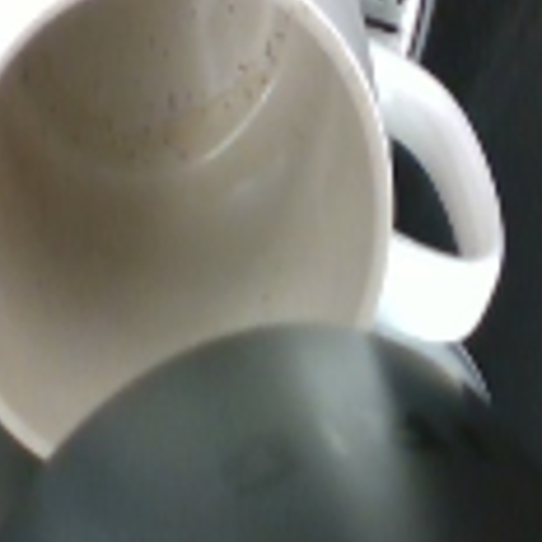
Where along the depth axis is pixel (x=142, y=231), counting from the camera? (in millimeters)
311

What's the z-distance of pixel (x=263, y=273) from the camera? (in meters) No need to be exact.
0.29

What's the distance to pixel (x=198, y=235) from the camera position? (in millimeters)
312

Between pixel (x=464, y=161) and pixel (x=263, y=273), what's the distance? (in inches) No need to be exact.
2

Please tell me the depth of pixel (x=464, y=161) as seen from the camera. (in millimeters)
295

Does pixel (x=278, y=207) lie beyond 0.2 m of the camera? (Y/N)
Y.

